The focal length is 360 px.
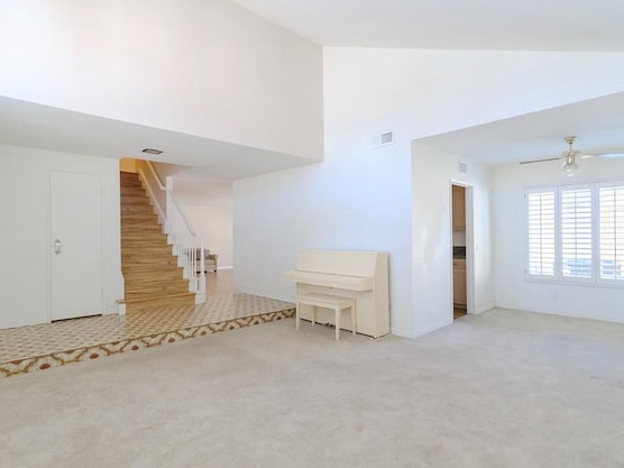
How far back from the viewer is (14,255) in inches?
173

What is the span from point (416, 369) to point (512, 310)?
3602 millimetres

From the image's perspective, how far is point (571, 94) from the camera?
3172 millimetres

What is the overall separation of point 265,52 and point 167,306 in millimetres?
4018

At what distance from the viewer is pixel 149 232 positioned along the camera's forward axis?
22.2 ft

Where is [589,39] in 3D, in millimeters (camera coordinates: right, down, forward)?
(2073, -1447, 2713)

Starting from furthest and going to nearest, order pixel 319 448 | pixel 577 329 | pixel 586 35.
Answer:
pixel 577 329, pixel 586 35, pixel 319 448

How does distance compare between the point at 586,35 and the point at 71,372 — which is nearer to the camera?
the point at 586,35

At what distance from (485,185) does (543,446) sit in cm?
479

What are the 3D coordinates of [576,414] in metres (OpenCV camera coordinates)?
(1.89, 1.30, 2.54)

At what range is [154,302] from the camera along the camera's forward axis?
5.57 metres

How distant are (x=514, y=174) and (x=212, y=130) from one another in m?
5.06

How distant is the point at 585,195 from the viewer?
5.41 meters

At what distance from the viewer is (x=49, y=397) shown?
2.79 meters

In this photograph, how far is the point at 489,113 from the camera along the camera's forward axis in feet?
12.2

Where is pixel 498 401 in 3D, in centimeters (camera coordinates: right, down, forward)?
(145, 130, 275)

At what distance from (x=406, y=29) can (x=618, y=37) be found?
166cm

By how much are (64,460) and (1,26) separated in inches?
126

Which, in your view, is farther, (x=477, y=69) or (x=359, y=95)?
(x=359, y=95)

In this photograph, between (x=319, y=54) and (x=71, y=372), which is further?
(x=319, y=54)

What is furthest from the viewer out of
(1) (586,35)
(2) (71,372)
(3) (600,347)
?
(3) (600,347)

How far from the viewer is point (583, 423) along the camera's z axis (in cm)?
242

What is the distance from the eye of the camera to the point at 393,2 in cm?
285
